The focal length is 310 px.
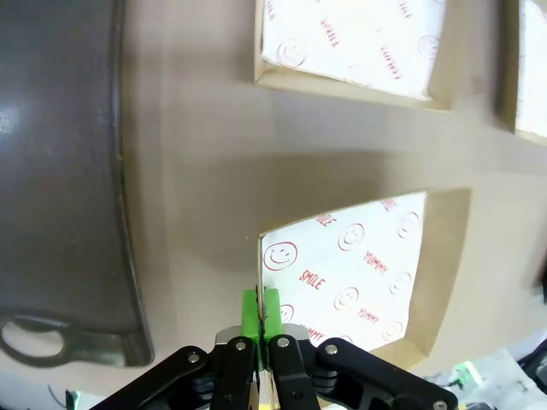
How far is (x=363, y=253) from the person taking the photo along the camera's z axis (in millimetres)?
166

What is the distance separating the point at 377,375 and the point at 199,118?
167mm

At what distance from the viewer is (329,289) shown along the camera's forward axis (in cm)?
16.5

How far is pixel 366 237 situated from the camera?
0.536ft

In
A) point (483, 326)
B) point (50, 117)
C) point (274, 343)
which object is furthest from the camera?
point (483, 326)

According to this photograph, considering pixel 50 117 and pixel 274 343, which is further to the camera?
pixel 50 117

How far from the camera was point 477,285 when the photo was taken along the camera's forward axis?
28.5 cm

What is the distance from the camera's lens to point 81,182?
18.4 centimetres

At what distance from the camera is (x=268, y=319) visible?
0.376 feet

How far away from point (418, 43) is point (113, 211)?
0.24m

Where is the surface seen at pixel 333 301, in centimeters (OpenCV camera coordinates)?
(3.5, 5.2, 16.9)

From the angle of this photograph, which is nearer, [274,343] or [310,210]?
[274,343]

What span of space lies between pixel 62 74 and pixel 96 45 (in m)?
0.03

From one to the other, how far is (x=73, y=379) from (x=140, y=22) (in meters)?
0.36

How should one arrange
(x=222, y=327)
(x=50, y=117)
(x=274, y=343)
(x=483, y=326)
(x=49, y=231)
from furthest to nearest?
1. (x=483, y=326)
2. (x=222, y=327)
3. (x=49, y=231)
4. (x=50, y=117)
5. (x=274, y=343)

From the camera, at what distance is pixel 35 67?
0.482 feet

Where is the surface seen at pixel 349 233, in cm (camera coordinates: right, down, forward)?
(4.0, 1.3, 15.8)

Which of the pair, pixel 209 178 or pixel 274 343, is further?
pixel 209 178

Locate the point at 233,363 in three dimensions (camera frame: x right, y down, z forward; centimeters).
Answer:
(-1.2, 4.7, 8.6)

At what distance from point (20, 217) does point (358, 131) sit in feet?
0.86

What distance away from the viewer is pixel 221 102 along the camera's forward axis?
0.596 ft

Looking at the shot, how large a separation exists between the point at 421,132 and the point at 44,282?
329 millimetres

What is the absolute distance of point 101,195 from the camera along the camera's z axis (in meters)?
0.19
